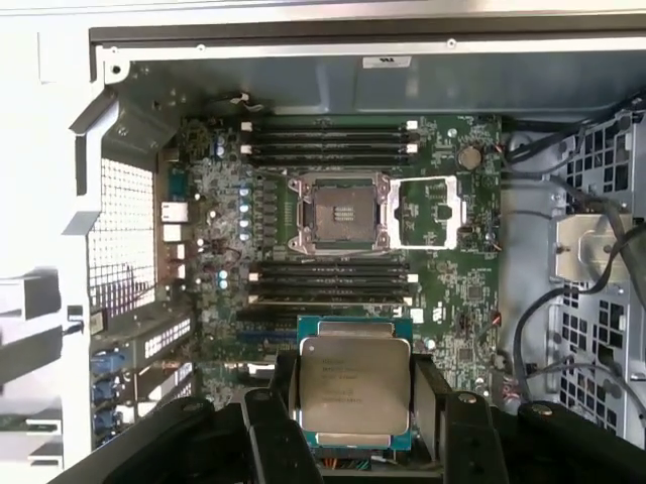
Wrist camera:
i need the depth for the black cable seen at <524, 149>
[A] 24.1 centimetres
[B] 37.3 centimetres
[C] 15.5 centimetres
B
